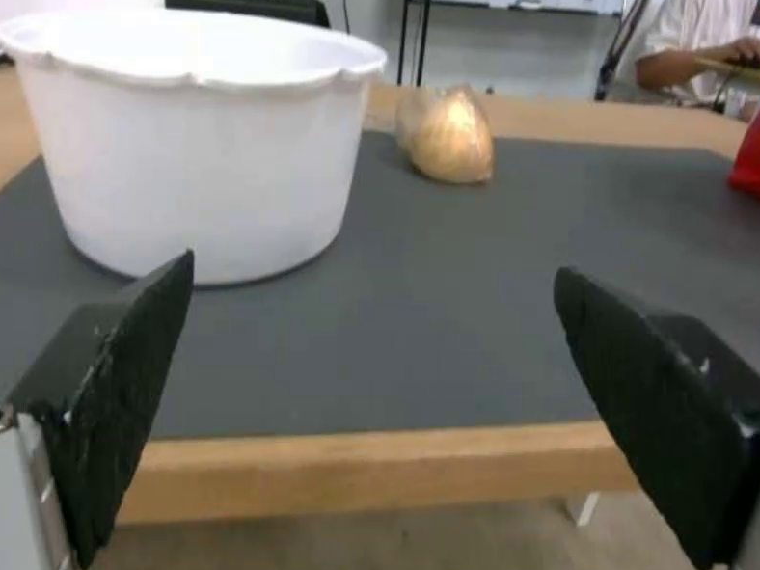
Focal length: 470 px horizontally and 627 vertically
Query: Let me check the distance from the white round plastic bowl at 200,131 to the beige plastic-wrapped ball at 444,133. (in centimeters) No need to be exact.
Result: 26 centimeters
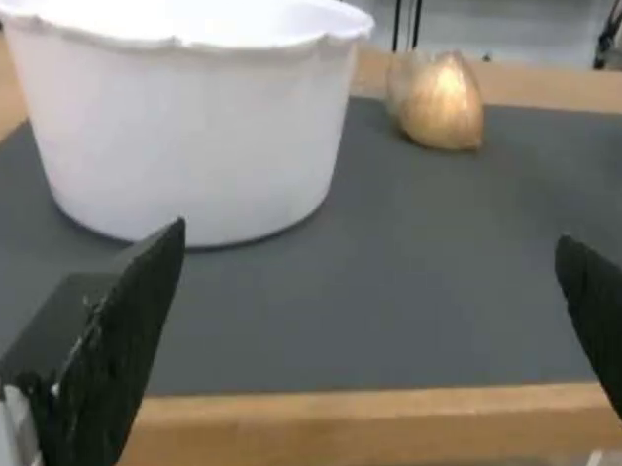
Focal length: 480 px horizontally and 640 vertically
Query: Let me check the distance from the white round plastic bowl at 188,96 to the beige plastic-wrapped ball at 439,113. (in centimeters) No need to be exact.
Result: 26 centimeters
